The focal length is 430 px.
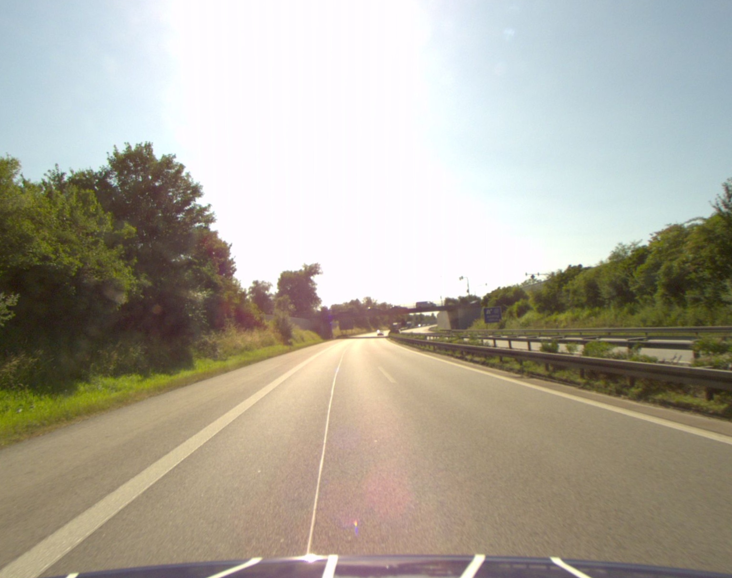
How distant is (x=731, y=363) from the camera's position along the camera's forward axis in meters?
8.14

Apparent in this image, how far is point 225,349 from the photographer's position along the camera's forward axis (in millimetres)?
31858

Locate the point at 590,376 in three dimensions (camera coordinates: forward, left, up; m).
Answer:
(10.83, -5.40, -2.19)

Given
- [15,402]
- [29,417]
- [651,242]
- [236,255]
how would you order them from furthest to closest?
[236,255]
[651,242]
[15,402]
[29,417]

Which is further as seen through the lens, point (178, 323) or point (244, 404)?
point (178, 323)

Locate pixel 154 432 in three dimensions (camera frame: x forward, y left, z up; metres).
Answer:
(7.05, 3.71, -2.51)

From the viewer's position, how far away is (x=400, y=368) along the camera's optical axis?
1907 centimetres

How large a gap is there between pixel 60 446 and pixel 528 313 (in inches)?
2352

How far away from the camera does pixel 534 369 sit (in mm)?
14934

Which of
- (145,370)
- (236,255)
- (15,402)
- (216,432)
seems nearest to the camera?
(216,432)

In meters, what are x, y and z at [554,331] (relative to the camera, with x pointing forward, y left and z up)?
(41.44, -17.16, -4.20)

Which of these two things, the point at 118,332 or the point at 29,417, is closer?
the point at 29,417

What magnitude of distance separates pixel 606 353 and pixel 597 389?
110 centimetres

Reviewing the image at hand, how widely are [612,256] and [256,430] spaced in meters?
44.7

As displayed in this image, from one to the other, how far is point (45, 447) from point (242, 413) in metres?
3.71

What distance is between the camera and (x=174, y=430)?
285 inches

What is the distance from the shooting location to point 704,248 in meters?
31.8

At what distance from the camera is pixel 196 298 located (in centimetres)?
2538

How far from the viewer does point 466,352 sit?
21.4 metres

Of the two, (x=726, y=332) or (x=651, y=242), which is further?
(x=651, y=242)

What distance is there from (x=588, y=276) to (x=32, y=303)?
151 ft

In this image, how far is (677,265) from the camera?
33133mm

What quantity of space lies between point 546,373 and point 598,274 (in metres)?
36.3
